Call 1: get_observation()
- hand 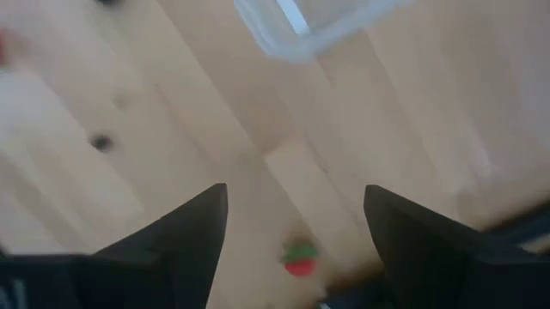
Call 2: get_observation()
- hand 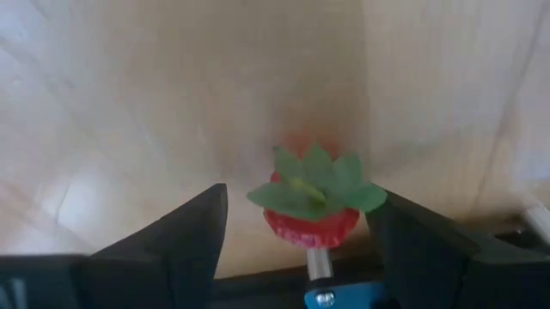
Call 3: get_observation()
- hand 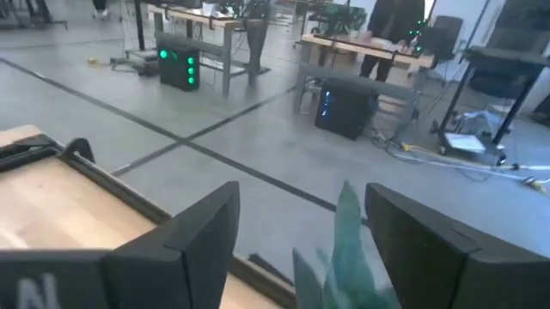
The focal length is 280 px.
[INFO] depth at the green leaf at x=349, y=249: 0.25 m.
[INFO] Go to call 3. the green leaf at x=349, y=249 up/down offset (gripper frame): Down by 0.11 m.
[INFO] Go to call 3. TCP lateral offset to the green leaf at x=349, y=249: Right by 0.06 m.
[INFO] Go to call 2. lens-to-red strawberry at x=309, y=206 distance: 0.09 m.
